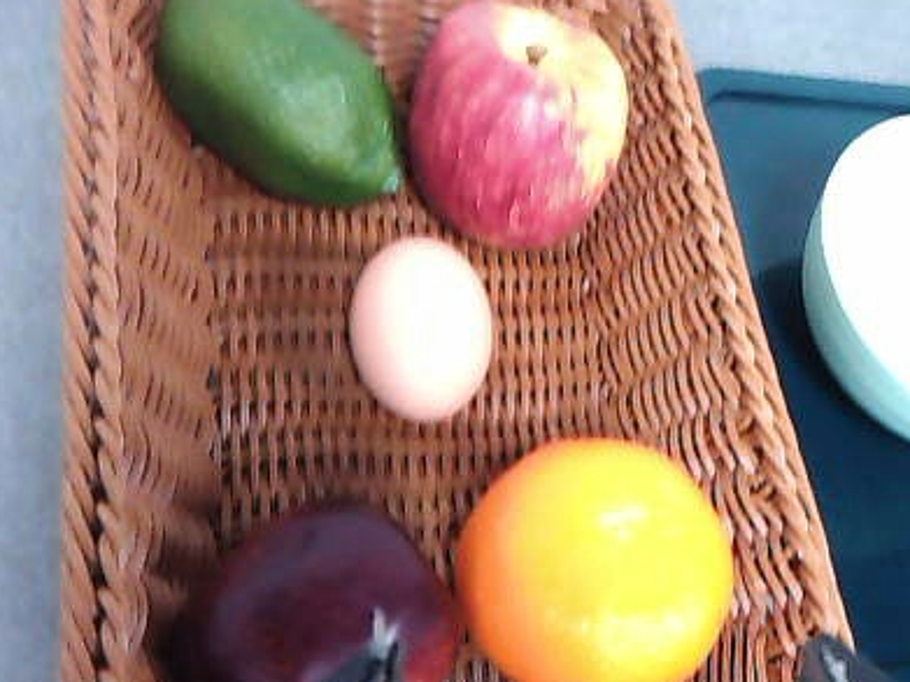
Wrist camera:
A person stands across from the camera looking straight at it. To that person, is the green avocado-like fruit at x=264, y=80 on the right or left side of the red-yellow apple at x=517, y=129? Right.
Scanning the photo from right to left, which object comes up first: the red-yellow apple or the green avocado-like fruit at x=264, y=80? The red-yellow apple.
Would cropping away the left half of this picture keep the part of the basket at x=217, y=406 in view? No.
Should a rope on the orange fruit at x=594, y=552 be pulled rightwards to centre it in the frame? No.
